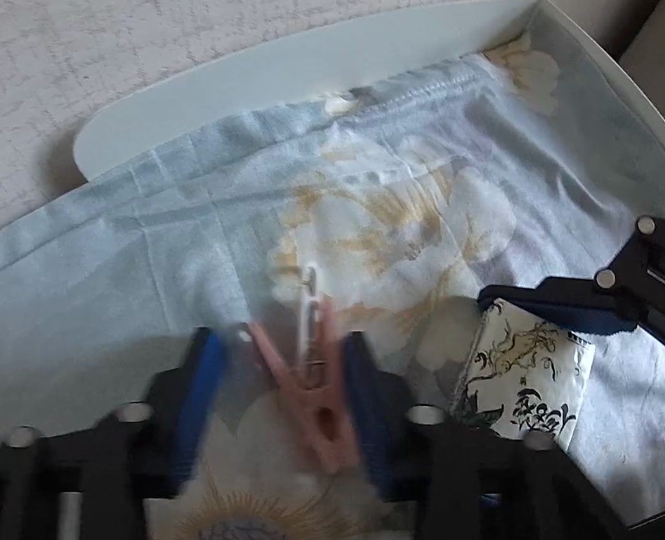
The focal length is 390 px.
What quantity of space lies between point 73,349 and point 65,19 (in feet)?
0.400

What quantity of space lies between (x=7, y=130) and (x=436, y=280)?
17.4 cm

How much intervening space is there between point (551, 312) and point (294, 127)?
124mm

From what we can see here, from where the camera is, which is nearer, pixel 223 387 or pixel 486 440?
pixel 486 440

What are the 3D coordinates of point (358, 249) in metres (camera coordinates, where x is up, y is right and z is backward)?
(0.007, 0.010, -0.143)

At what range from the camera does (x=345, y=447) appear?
0.108 meters

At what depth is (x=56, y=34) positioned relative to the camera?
0.094 m

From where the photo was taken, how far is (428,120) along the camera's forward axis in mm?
173

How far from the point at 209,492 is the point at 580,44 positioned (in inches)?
11.23

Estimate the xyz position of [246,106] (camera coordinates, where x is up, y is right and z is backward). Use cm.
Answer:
(6.9, -3.5, -15.2)

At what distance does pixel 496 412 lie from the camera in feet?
0.344

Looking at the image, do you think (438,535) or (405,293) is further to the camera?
(405,293)

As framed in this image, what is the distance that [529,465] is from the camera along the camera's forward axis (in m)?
0.063

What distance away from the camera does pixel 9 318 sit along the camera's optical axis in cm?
11.5

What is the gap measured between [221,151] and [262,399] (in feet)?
0.317

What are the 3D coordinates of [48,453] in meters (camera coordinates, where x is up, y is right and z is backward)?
(-0.041, -0.059, -0.061)

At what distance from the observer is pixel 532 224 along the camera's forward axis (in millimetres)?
159

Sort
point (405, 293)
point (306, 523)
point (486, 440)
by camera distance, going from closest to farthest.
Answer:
1. point (486, 440)
2. point (306, 523)
3. point (405, 293)

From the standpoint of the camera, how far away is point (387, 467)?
0.068 m

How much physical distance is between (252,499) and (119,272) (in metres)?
0.093

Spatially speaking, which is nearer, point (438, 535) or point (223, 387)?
point (438, 535)

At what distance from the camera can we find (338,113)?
0.167 meters

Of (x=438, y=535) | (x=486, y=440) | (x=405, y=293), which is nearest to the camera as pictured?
(x=438, y=535)
